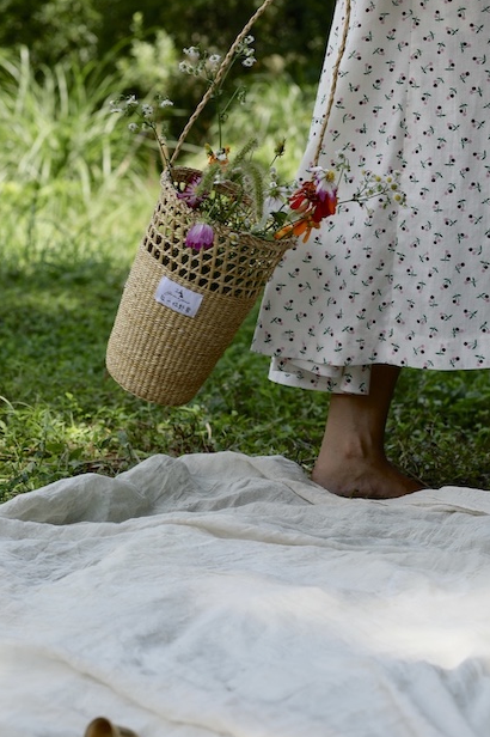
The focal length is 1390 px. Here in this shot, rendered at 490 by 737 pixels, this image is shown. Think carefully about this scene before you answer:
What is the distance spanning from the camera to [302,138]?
7.64 metres

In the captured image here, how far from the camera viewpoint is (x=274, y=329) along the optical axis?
2.86 meters

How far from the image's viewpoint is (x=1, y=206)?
6614 millimetres

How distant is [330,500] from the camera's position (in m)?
2.62

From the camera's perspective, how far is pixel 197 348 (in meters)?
2.70

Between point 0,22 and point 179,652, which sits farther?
point 0,22

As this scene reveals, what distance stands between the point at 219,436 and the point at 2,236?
2963 millimetres

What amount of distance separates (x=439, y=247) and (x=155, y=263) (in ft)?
1.84

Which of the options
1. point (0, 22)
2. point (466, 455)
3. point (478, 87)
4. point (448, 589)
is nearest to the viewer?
point (448, 589)

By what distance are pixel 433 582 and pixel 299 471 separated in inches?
31.4

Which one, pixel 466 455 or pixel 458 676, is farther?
pixel 466 455

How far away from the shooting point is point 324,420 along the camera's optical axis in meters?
3.46

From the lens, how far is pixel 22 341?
4.16 m

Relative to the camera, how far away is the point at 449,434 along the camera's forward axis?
3.34 meters

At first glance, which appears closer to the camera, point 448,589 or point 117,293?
point 448,589

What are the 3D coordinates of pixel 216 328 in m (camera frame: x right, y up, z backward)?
(-0.05, 0.08, -2.68)

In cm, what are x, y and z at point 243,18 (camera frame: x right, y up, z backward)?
(-1, 252, -995)

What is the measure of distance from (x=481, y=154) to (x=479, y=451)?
0.79 m

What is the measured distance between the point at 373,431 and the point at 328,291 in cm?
30

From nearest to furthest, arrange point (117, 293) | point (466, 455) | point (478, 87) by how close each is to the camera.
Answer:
point (478, 87), point (466, 455), point (117, 293)

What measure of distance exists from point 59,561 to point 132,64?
286 inches

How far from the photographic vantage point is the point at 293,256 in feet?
9.30

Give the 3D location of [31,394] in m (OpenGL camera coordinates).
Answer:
(-0.55, -0.07, -3.56)
